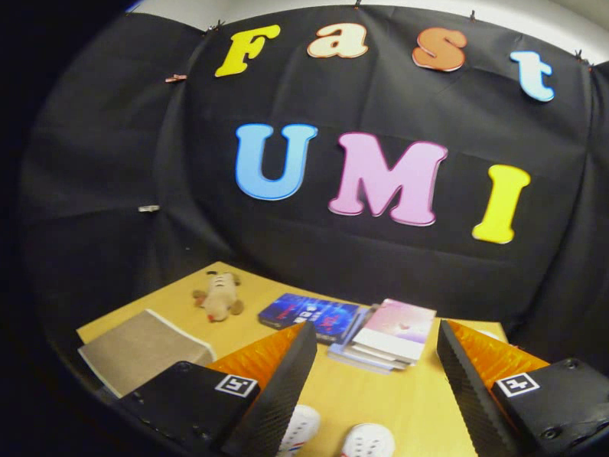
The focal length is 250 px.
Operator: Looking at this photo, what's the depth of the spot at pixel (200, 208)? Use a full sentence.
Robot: The estimated depth of the spot at pixel (200, 208) from the camera is 115.9 centimetres.
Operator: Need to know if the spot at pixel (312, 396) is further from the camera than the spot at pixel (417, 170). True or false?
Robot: false
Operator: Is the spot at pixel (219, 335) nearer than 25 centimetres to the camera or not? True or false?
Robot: false
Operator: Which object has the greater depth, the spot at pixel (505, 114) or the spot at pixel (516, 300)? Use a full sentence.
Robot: Comparing how far the spot at pixel (505, 114) and the spot at pixel (516, 300) are from the camera, the farther is the spot at pixel (516, 300).
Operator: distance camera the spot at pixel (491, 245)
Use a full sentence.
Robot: The spot at pixel (491, 245) lies at roughly 68.5 centimetres from the camera.
